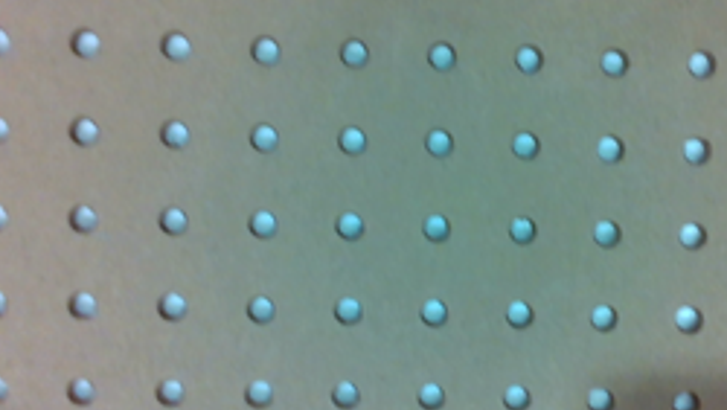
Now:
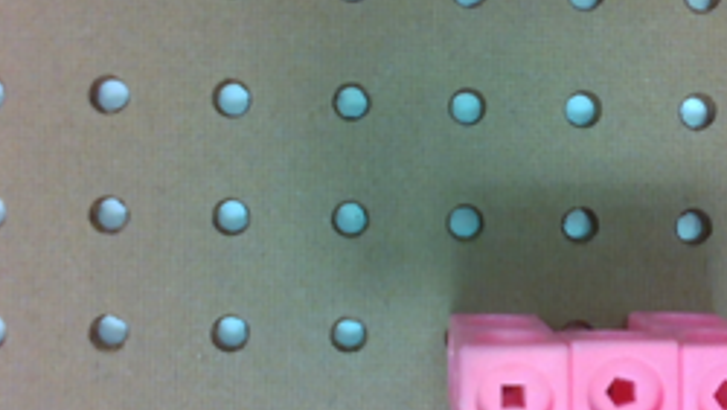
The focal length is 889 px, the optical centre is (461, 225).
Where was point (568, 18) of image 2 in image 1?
[679, 254]
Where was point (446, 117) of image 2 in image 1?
[588, 325]
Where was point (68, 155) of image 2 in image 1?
[318, 352]
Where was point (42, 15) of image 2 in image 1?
[302, 254]
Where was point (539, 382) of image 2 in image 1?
out of view
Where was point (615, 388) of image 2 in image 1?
out of view
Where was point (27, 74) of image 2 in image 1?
[291, 295]
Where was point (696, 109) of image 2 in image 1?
out of view
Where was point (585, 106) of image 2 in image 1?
[690, 315]
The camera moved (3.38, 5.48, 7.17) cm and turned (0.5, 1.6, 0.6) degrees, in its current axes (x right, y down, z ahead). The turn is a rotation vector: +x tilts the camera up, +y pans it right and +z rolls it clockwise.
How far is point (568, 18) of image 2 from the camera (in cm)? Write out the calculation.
Match in image 1: (679, 254)
Lens distortion: small
With the camera's turn undone = (679, 254) rotated by (-0.5, -1.6, -0.6) degrees = (653, 259)
Parallax in y = 259 - 18 = 241 px
Pixels from centre = 259 - 225 = 34 px
Depth = (focal length * move down - pixels from centre * move ahead) / parallax = (889 * 5.48 - 34 * 7.17) / 241 = (4871.72 - 243.78) / 241 = 4627.94 / 241 = 19.2 cm
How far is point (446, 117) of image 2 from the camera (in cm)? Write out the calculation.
Match in image 1: (588, 325)
Lens distortion: small
With the camera's turn undone = (588, 325) rotated by (-0.5, -1.6, -0.6) degrees = (564, 331)
Parallax in y = 331 - 117 = 214 px
Pixels from centre = 331 - 225 = 106 px
Depth = (focal length * move down - pixels from centre * move ahead) / parallax = (889 * 5.48 - 106 * 7.17) / 214 = (4871.72 - 760.02) / 214 = 4111.7 / 214 = 19.2 cm
